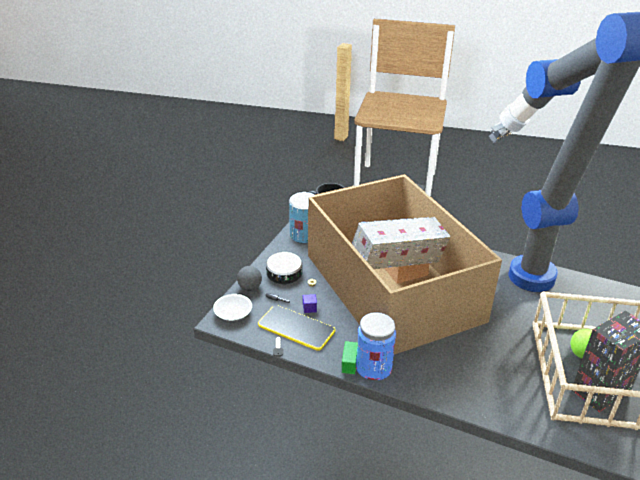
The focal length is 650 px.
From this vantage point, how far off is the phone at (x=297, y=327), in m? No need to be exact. Estimated at 1.4 m.
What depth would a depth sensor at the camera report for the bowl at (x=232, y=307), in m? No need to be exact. Around 1.4 m.
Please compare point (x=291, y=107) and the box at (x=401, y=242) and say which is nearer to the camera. The closer one is the box at (x=401, y=242).
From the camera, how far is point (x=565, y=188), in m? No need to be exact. About 1.3 m from the camera.
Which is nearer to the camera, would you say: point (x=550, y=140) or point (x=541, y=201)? Point (x=541, y=201) sits closer.
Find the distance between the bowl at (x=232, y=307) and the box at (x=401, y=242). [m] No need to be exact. Around 0.4 m, point to point.
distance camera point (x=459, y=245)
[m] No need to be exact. Approximately 1.4 m.
